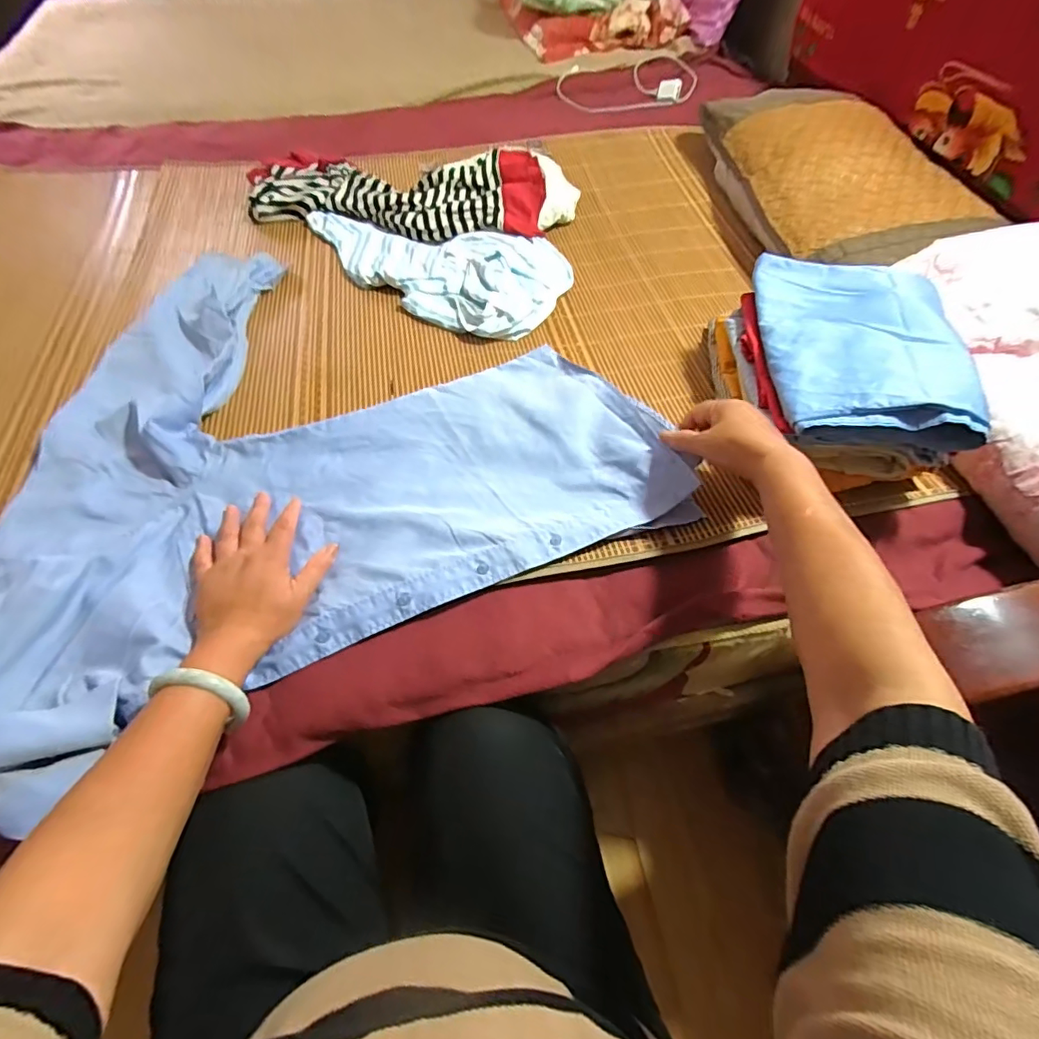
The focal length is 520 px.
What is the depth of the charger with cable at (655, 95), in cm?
124.4
